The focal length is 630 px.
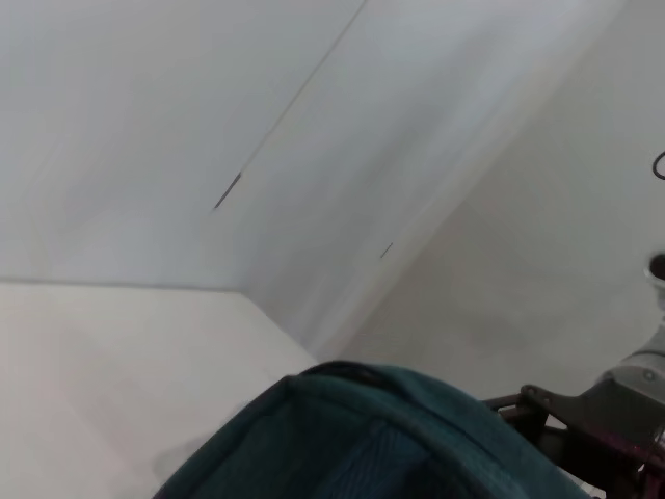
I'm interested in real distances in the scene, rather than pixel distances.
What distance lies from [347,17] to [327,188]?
0.915 ft

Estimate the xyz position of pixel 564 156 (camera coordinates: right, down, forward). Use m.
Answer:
(0.596, -0.240, 1.591)

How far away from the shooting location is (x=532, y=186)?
160.9 cm

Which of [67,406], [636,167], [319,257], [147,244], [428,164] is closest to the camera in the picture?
[67,406]

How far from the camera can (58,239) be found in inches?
18.73

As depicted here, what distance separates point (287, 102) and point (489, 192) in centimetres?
113.7

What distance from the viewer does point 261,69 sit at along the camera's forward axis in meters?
0.53

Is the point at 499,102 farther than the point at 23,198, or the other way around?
the point at 499,102

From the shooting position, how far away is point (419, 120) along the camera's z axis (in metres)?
0.93

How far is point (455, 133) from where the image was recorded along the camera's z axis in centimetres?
113.3

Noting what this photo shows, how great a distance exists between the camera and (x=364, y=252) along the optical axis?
1190mm

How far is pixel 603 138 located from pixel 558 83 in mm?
175

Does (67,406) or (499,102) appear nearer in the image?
(67,406)

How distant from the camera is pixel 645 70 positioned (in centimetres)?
155.1

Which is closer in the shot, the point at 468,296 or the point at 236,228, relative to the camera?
the point at 236,228

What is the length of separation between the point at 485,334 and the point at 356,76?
1.08 meters

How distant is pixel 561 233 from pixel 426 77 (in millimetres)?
889

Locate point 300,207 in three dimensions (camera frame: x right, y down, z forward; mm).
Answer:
(-31, -58, 802)

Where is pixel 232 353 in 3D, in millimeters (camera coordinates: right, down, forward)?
(-96, 104, 649)

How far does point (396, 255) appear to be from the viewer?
4.745 feet

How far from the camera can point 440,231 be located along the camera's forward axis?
1.67m

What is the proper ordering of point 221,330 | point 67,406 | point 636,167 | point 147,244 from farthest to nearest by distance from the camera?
1. point 636,167
2. point 221,330
3. point 147,244
4. point 67,406

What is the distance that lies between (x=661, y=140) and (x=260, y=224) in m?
1.20
